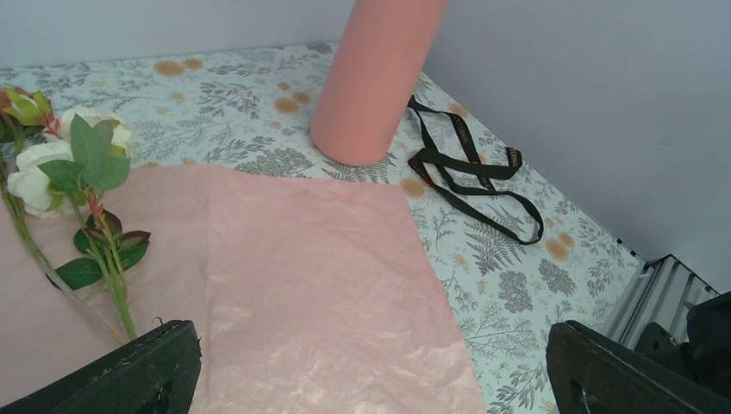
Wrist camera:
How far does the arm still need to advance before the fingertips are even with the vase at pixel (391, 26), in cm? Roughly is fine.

37 cm

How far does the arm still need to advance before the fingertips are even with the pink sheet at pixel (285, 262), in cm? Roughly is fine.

28 cm

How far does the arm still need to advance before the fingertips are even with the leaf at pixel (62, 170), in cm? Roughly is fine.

25 cm

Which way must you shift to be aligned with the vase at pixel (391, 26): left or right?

right

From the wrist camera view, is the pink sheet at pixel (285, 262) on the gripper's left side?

yes

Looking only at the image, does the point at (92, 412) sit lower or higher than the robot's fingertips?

lower

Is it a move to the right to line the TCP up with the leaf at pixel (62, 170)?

no

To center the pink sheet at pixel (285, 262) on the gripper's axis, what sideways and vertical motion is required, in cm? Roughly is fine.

left by 10 cm, then down by 16 cm

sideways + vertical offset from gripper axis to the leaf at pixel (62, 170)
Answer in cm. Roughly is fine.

left by 29 cm, then down by 4 cm

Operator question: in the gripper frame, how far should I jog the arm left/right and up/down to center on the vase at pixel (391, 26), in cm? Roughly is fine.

right by 2 cm, then up by 8 cm

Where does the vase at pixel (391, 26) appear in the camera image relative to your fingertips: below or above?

above

